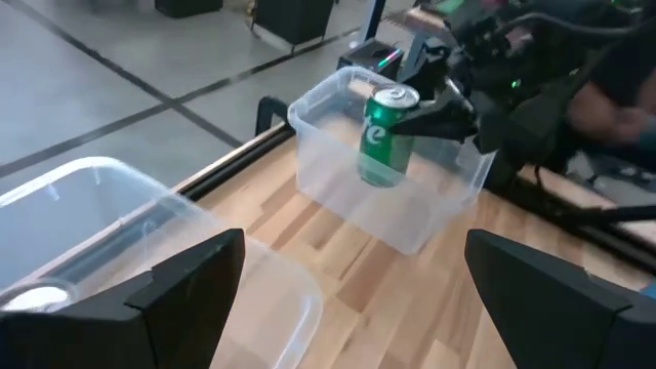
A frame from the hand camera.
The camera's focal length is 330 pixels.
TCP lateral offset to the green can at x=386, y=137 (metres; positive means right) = 0.054
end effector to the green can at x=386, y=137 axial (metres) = 0.284
